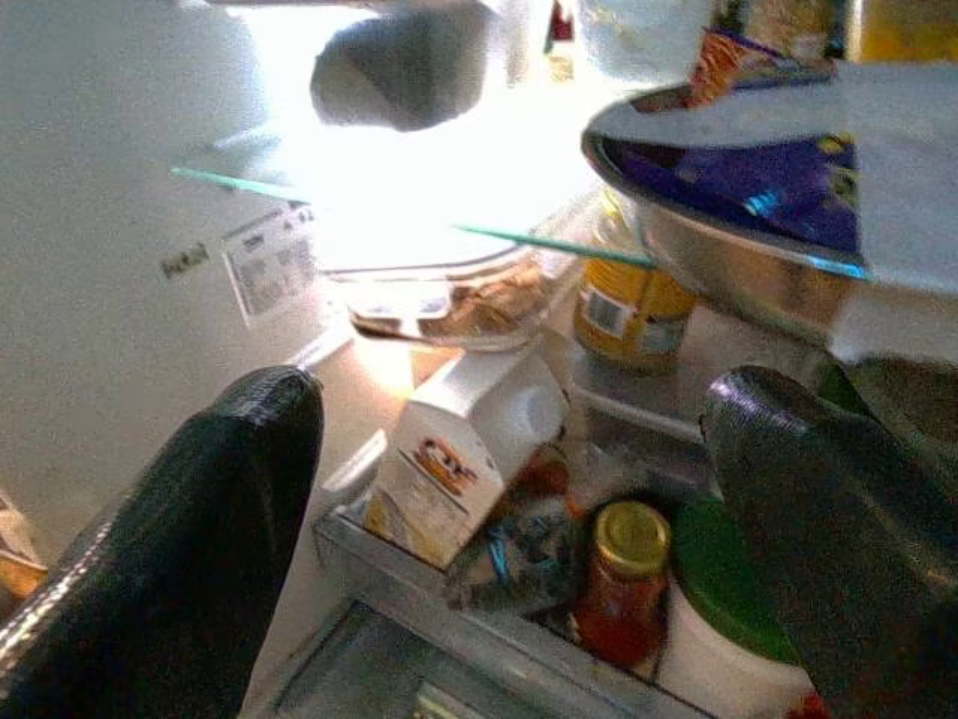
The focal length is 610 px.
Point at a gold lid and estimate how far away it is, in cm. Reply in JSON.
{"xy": [633, 535], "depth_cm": 29.9}
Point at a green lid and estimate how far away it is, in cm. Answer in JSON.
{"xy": [723, 590], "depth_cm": 28.4}
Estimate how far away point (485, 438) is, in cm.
29.4
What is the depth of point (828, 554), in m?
0.069
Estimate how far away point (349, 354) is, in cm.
40.2
